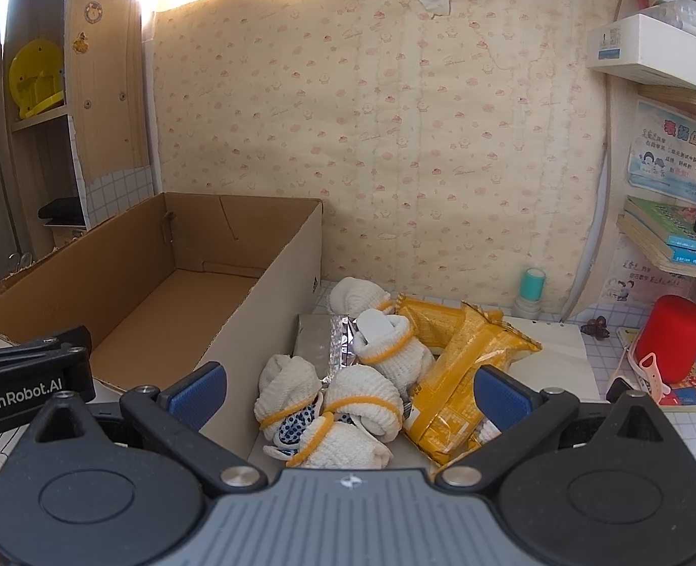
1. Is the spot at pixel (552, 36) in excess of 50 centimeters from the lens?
nope
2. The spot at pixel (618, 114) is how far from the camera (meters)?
Roughly 0.285 meters from the viewpoint.
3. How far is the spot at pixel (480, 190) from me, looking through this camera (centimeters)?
I'd say 38.9 centimeters.
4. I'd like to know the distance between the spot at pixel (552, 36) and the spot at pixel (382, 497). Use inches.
Best guess: 16.4 inches.
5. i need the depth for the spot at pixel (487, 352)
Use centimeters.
I'd estimate 25.3 centimeters.
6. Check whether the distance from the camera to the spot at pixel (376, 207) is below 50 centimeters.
yep
